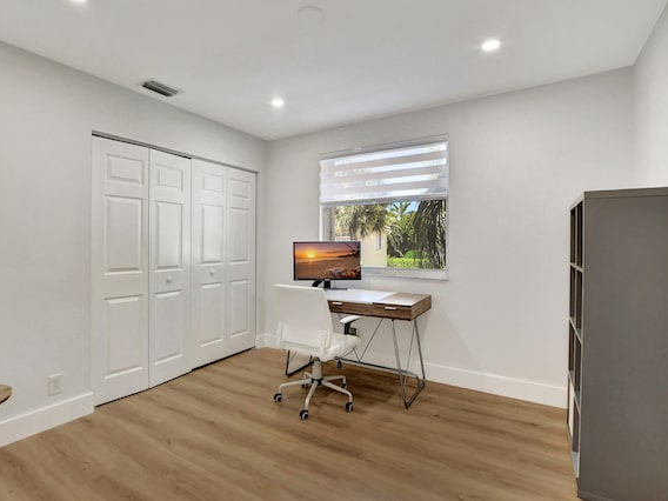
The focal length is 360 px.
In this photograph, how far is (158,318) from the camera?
124 inches

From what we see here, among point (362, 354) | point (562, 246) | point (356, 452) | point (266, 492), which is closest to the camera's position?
point (266, 492)

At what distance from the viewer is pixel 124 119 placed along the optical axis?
9.37 ft

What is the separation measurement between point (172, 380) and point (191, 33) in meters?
2.86

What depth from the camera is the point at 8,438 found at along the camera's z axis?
2.19 meters

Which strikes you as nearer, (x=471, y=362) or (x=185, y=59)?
(x=185, y=59)

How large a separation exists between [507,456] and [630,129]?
2.44 meters

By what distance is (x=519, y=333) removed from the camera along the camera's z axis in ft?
9.97

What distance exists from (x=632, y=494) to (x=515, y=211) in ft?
6.48

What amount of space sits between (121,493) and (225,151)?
3096 millimetres

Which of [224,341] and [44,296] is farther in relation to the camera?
[224,341]

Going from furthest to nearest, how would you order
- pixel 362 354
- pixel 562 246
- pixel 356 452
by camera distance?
1. pixel 362 354
2. pixel 562 246
3. pixel 356 452

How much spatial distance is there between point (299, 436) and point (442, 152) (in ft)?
8.76

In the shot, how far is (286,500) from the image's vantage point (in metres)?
1.79

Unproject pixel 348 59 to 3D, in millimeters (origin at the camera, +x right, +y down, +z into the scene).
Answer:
(97, -1321, 2476)

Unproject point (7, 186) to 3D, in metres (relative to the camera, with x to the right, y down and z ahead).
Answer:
(-2.10, -0.41, 2.20)

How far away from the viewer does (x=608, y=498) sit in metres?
1.77

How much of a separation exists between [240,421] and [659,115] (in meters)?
3.29

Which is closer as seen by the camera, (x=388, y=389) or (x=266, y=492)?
(x=266, y=492)

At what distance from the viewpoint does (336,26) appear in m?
2.10

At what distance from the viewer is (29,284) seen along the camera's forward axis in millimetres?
2301

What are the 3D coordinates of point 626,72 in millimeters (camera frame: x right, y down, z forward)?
(2111, -1291, 2692)

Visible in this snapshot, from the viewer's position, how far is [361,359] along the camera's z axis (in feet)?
12.2
